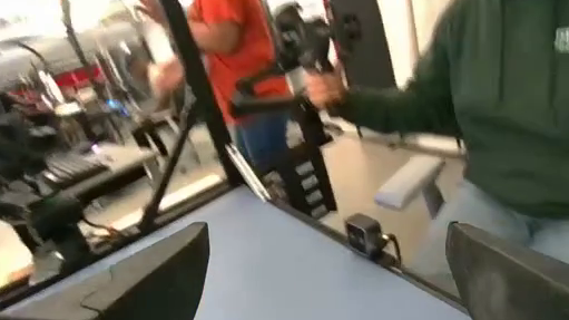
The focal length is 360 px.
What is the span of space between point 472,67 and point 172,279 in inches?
24.25

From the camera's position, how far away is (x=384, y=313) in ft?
1.27

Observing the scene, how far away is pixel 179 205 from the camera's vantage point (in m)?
0.83

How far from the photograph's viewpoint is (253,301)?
1.537ft

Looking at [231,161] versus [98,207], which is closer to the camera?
[231,161]

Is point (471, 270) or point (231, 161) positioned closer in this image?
point (471, 270)

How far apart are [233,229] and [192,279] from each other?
0.59 m

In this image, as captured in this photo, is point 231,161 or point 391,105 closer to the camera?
point 391,105

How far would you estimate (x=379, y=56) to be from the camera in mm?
2272

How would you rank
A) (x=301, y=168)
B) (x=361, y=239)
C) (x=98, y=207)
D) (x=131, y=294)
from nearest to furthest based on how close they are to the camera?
1. (x=131, y=294)
2. (x=361, y=239)
3. (x=301, y=168)
4. (x=98, y=207)

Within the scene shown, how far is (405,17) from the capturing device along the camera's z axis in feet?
7.06

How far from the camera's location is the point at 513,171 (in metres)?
0.56

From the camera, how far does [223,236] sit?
0.66 metres

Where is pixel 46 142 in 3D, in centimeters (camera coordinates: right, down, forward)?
(-36.1, -2.7, 55.6)

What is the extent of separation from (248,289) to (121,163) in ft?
2.88

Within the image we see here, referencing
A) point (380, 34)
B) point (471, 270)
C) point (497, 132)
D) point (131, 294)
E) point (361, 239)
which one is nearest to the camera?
point (131, 294)

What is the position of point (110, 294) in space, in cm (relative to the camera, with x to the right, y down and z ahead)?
(-3.1, 2.4, 6.3)

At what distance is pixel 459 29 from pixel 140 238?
0.72 m

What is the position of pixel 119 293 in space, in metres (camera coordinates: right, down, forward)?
(-0.029, 0.024, 0.064)

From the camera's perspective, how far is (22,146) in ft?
1.75

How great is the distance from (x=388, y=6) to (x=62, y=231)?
6.993 ft

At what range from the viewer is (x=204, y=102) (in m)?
0.79

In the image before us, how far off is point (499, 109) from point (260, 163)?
566mm
